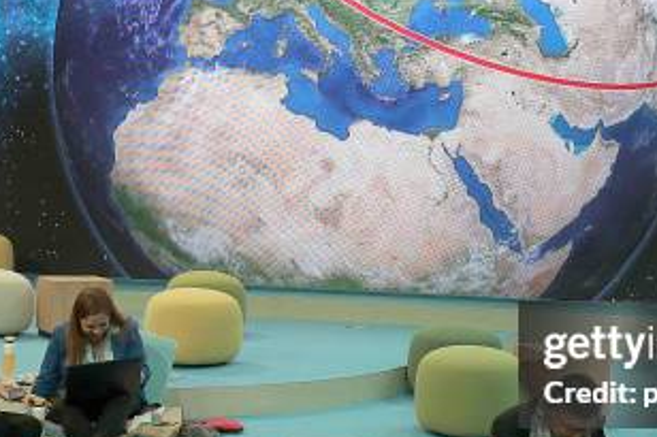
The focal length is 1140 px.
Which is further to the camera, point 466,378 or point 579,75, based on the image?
point 579,75

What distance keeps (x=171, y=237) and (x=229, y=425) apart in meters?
4.85

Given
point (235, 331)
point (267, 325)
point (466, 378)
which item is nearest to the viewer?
point (466, 378)

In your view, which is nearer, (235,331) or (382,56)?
(235,331)

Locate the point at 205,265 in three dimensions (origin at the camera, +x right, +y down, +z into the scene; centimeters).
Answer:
(-118, 45, 1115)

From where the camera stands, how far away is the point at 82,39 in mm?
11341

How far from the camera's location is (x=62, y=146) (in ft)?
37.5

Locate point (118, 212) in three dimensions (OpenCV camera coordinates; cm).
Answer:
(-205, -6, 1132)

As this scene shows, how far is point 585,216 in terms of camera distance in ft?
34.3

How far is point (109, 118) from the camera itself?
1130 cm

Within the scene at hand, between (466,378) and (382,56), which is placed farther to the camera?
(382,56)

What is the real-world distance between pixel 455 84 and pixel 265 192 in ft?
6.84

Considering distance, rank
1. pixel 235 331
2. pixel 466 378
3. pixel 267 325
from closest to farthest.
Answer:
pixel 466 378, pixel 235 331, pixel 267 325

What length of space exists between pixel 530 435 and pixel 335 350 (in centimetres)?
428

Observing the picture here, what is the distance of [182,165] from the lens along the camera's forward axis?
36.6 ft

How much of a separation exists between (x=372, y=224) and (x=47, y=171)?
3.29 m

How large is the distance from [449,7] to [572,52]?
1.22m

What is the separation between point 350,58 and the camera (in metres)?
10.8

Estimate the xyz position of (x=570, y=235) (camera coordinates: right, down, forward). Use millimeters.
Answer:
(2244, 158, 10480)

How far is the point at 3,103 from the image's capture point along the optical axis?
1159cm

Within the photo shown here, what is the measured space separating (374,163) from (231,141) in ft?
4.62

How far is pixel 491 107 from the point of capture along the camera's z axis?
34.5 ft

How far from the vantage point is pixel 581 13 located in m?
10.4
